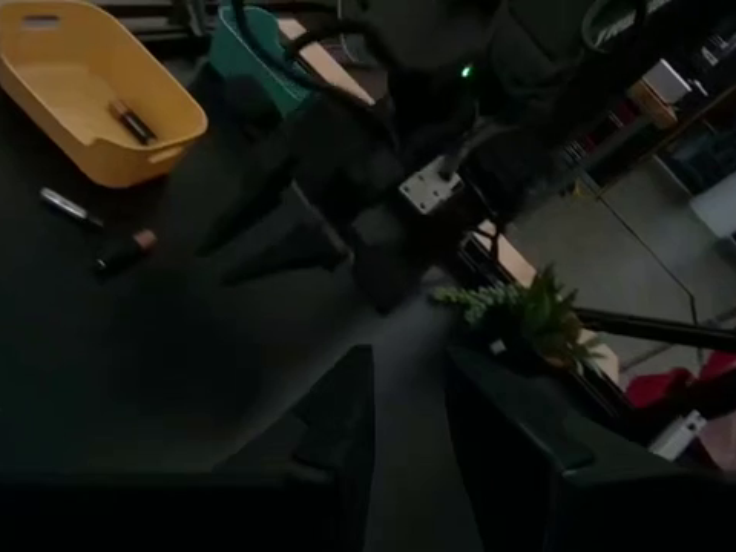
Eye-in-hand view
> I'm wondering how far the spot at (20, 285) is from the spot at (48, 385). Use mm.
71
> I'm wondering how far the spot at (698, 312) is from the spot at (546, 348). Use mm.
3898
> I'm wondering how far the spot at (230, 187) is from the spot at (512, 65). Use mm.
284
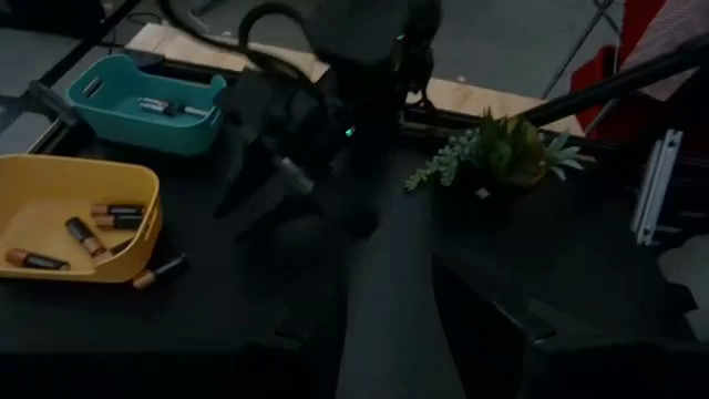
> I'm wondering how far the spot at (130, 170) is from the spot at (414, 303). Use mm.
310
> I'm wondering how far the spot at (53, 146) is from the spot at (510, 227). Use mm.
538
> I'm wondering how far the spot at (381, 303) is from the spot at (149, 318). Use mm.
216
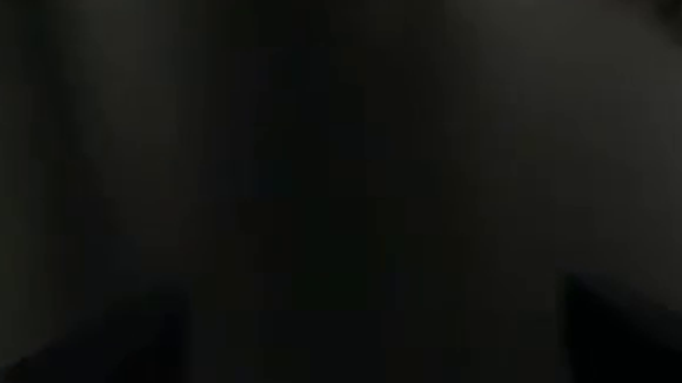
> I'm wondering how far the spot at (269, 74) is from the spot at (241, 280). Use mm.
80
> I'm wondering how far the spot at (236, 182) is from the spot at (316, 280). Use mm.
40
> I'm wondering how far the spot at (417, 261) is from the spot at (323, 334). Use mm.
34
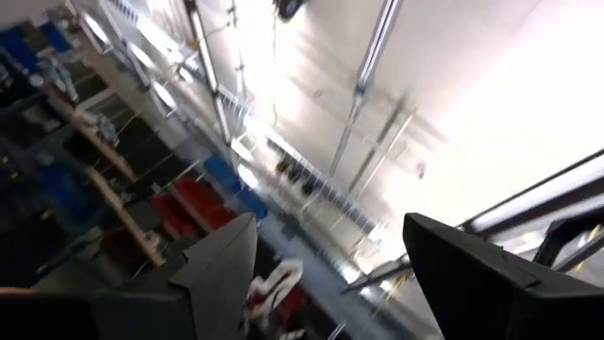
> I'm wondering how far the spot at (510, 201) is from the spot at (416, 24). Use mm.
1216
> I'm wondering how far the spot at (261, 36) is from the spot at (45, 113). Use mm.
2392
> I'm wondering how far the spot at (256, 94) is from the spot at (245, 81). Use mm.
205
